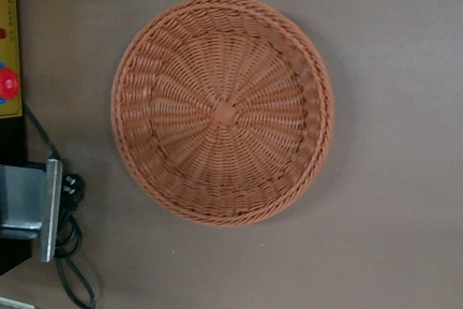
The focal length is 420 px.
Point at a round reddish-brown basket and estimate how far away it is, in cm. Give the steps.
Position in the image: (222, 93)
Edge pixels: (111, 111), (332, 111)
Size in pixels = 332 - 111 = 221 px
Actual size: about 29.0 cm
Depth = focal length * actual size / size in pixels = 420 * 29.0 / 221 = 55.1 cm
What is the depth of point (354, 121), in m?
0.564
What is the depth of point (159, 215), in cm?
63.9
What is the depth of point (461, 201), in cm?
56.6
